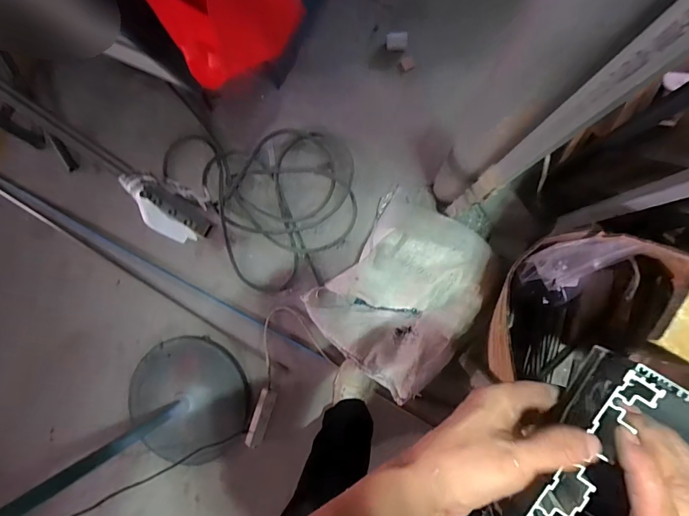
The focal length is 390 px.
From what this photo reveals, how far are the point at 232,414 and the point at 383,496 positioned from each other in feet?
3.87

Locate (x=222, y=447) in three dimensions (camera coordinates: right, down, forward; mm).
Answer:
(-407, 634, 1300)

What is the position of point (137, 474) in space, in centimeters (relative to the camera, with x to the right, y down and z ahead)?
(-69.8, 73.0, 131.0)

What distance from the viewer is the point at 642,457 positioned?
9.30 inches

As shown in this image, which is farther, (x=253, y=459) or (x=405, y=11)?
(x=253, y=459)

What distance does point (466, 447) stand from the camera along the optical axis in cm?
25.8

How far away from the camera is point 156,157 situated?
138.6 centimetres

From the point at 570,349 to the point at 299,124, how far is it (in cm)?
99.7

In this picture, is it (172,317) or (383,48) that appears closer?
(383,48)

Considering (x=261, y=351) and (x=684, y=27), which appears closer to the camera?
(x=684, y=27)

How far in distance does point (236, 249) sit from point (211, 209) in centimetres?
15.7

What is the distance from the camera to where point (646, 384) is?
25.4cm

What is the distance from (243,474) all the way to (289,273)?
73.0cm

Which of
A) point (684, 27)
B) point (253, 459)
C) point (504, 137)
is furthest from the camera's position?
point (253, 459)

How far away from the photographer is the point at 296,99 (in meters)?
1.21

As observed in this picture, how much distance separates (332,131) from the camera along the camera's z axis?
1248 mm

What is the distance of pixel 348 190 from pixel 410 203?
223 millimetres

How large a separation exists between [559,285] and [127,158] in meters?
1.37

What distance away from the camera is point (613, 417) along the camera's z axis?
25.7cm

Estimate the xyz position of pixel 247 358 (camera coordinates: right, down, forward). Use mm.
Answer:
(-329, 340, 1322)

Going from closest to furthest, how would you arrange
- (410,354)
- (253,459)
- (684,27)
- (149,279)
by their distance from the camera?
(684,27)
(410,354)
(253,459)
(149,279)

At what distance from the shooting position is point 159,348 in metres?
1.37

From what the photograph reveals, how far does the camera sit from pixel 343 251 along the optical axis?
4.215 feet
